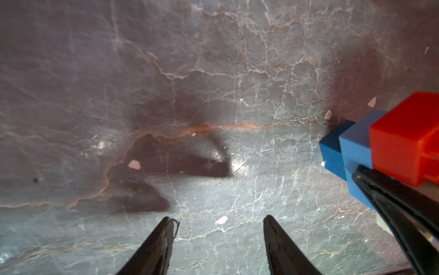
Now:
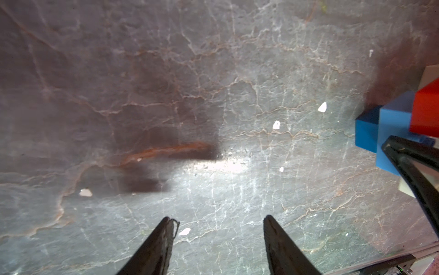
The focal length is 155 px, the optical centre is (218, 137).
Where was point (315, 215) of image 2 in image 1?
[343, 217]
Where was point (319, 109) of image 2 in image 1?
[369, 104]
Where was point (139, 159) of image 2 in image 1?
[194, 134]
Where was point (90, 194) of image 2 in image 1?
[139, 167]
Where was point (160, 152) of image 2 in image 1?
[215, 129]
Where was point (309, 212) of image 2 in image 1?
[338, 213]
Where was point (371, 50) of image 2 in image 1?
[427, 47]
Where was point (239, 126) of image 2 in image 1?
[295, 111]
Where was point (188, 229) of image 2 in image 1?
[226, 217]
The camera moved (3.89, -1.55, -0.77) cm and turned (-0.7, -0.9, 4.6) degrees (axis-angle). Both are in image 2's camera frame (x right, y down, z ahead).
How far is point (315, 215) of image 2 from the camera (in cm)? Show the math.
Match in image 1: (343, 217)
Lens distortion: small, but non-square pixels can throw off triangulation
Depth by eye ≈ 19.0 cm
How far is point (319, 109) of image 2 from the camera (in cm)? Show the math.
Match in image 1: (369, 104)
Lens distortion: small
Without the rotation = (369, 104) rotated by (0.7, 0.9, -4.6) degrees = (371, 89)
Parallax in x = 371 − 319 = 52 px
Pixels from centre = 371 − 218 = 153 px
Depth = (focal length × move right − pixels from centre × move ahead) / parallax = (155 × 3.89 − 153 × (-0.77)) / 52 = (602.95 − (-117.81)) / 52 = 720.76 / 52 = 13.9 cm
